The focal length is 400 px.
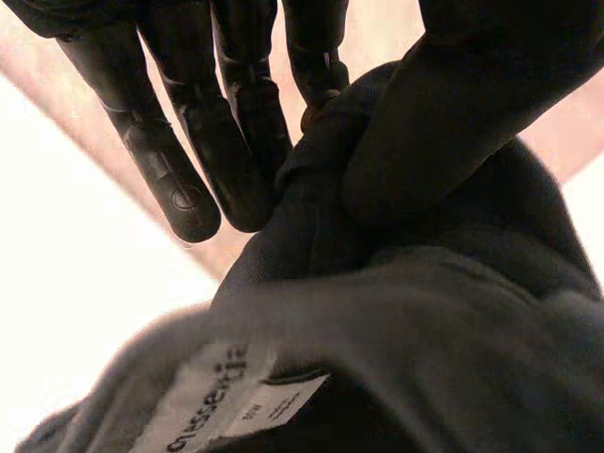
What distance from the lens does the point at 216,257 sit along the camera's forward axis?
0.678m

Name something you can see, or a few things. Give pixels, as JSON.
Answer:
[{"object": "white sewn-in label", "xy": [212, 402]}, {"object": "garment", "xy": [430, 323]}]

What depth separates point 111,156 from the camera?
2.297ft

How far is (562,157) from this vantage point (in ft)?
1.924

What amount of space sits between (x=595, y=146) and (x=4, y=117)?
904 millimetres

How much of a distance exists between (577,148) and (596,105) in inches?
2.45

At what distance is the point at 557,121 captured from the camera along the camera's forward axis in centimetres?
57.7

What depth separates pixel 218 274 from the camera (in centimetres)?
68.9

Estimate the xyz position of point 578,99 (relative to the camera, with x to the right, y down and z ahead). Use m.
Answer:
(0.396, -0.182, 0.570)

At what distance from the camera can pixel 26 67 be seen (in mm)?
668

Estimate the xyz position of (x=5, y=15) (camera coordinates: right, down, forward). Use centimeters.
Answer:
(-48.6, -34.6, 65.0)

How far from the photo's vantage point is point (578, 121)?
1.888 feet

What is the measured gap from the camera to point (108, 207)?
652 mm
